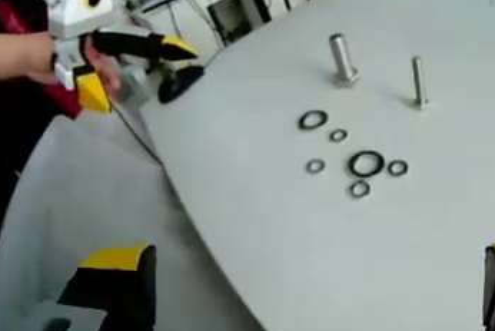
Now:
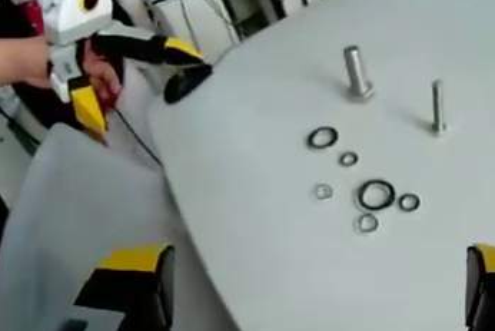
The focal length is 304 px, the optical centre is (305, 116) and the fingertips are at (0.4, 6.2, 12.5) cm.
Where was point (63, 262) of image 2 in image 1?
[63, 254]
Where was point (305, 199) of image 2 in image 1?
[298, 174]
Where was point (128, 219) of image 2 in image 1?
[128, 208]
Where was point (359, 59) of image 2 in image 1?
[344, 46]
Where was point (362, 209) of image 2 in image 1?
[354, 177]
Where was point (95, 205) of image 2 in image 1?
[96, 193]
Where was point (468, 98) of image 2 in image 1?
[449, 78]
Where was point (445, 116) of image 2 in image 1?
[427, 92]
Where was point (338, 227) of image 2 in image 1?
[330, 195]
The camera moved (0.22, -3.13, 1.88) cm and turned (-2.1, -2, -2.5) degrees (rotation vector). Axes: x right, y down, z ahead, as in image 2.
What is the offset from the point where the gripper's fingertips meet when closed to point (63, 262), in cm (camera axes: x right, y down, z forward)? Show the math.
Same point in image 1: (63, 254)
Lens distortion: too large to triangulate
Depth ~ 18.3 cm
Right of the camera ~ -21.6 cm
Down from the camera ~ 13.1 cm
From the fingertips = (right, down, depth) - fingertips = (-21.6, 13.1, 18.3) - (0.4, 6.2, 12.5) = (-22.0, 6.9, 5.8) cm
Between the fingers? no
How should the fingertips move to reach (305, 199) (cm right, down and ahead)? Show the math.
Same point in image 1: (298, 174)
Lens distortion: small
Corrected for the turn = (298, 174) rotated by (2.1, 2, 2.5) degrees = (306, 162)
Shift in y = 162 - 199 = -37 px
Pixels from centre = 162 - 116 = 46 px
Depth = (focal length * move down - pixels from centre * move ahead) / shift = (304 * (-3.13) - 46 * 1.88) / (-37) = (-951.52 - 86.48) / (-37) = -1038 / (-37) = 28.1 cm
Right of the camera ~ 0.0 cm
Down from the camera ~ 7.9 cm
From the fingertips = (right, down, depth) - fingertips = (0.0, 7.9, 28.1) - (0.4, 6.2, 12.5) = (-0.4, 1.7, 15.6) cm
Between the fingers? no
